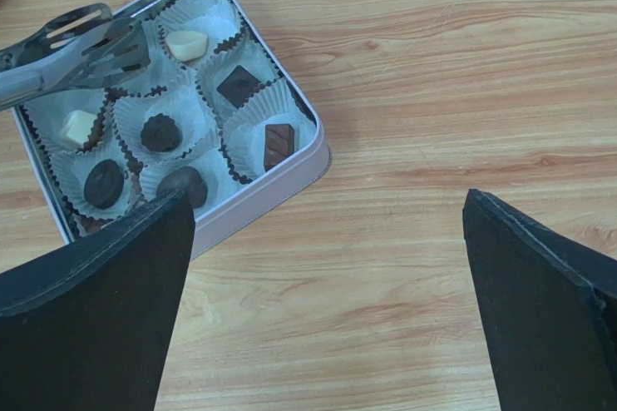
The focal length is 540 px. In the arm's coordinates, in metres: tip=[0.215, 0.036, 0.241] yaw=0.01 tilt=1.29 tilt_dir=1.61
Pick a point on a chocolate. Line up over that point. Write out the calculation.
Chocolate: at (104, 185)
Going straight down, the gripper lands at: (369, 305)
Error right in the picture ≈ -0.192 m
Error up in the picture ≈ 0.086 m
Picture right, in the arm's axes = (cos(yaw), sin(yaw)) = (cos(0.01), sin(0.01)) = (1.000, 0.010)
Picture up, in the arm's axes = (-sin(yaw), cos(yaw)) = (-0.010, 1.000)
Move = error right · picture right + error up · picture up = -0.192 · (1.000, 0.010) + 0.086 · (-0.010, 1.000) = (-0.193, 0.084) m
New position = tip + move = (0.215, 0.036) + (-0.193, 0.084) = (0.022, 0.120) m
Length of the move = √((-0.193)² + 0.084²) = 0.210 m
Lined up before the move (within 0.02 m)? 0.210 ≥ 0.02, so no
